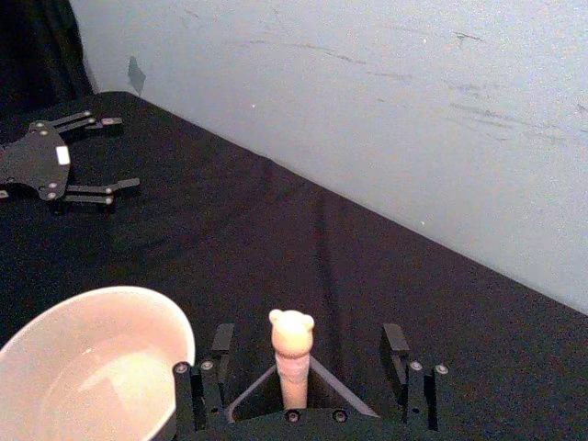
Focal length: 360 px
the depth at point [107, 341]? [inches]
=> 11.7 in
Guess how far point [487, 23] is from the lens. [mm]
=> 298 mm
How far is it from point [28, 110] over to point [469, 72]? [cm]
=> 91.7 cm
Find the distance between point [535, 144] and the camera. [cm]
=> 31.7 cm
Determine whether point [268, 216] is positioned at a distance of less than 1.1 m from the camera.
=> yep
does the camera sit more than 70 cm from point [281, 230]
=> nope
